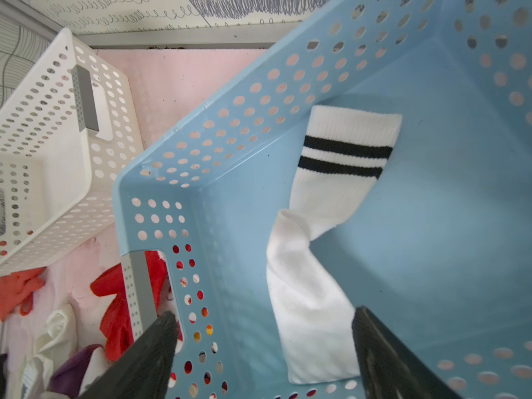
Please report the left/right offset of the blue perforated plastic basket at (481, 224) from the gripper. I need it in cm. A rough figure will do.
right: 15 centimetres
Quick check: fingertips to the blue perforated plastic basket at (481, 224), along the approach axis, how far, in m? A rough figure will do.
0.06 metres
